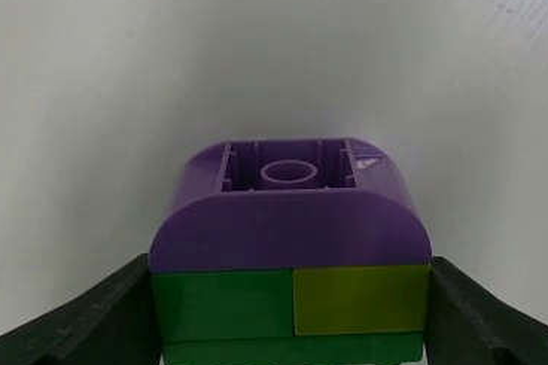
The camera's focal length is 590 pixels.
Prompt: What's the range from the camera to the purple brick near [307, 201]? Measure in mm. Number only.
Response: 126

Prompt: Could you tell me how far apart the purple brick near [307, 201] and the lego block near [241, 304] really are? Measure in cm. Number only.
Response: 3.0

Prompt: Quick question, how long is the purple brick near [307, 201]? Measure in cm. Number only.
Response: 5.3

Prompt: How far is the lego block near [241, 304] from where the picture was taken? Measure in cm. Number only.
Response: 13.5

